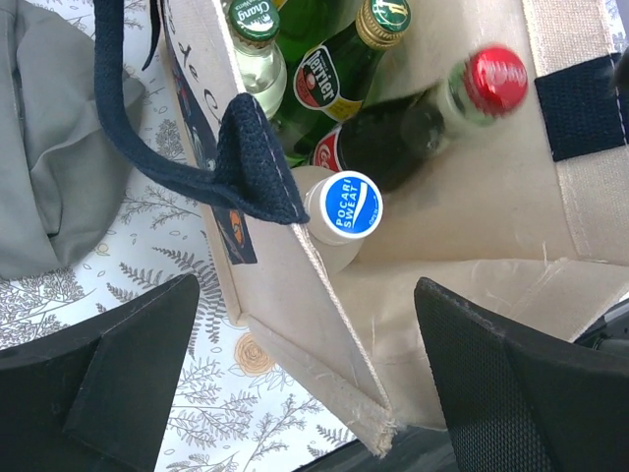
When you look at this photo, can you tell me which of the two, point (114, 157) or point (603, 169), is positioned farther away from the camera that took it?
point (114, 157)
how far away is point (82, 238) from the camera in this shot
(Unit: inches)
11.8
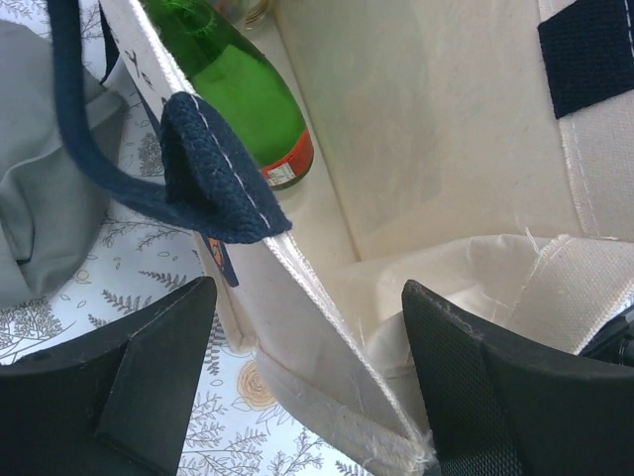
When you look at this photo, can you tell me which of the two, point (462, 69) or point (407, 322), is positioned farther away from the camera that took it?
point (462, 69)
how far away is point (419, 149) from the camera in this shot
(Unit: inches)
10.0
